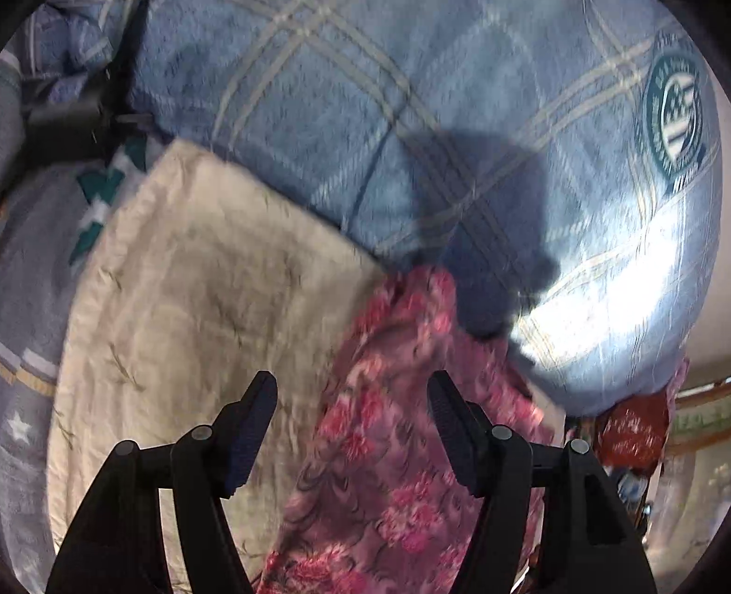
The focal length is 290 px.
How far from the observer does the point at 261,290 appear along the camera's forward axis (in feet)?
0.532

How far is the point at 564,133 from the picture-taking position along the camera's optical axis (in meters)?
0.117

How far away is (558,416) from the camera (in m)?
0.472

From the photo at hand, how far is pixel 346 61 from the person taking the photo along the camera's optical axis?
10.2cm

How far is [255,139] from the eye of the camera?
0.130 m

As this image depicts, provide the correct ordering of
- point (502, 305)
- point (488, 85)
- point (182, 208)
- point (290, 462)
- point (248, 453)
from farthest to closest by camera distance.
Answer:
point (502, 305) → point (290, 462) → point (182, 208) → point (488, 85) → point (248, 453)

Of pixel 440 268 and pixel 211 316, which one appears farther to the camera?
pixel 440 268

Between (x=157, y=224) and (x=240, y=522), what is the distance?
20.4 cm

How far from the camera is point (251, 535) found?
141mm

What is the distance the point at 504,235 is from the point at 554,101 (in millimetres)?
98

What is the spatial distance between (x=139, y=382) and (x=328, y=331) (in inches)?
4.84

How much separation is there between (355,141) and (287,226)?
0.228 ft

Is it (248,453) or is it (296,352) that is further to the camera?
(296,352)

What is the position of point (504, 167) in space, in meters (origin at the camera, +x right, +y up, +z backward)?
(0.081, 0.075, -0.141)

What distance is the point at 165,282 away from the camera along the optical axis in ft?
0.422

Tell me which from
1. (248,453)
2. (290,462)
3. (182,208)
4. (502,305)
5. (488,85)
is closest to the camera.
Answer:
(248,453)

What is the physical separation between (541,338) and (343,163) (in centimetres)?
27.2

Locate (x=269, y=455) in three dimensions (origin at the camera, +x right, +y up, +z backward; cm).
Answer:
(-6.4, -10.7, -16.5)

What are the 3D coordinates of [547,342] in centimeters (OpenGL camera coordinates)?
(21.0, -5.1, -28.0)

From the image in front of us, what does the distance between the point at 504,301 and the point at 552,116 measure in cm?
15.6

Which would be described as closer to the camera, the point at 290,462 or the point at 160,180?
the point at 160,180

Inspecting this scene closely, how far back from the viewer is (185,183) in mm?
140

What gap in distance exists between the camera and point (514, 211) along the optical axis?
162 mm
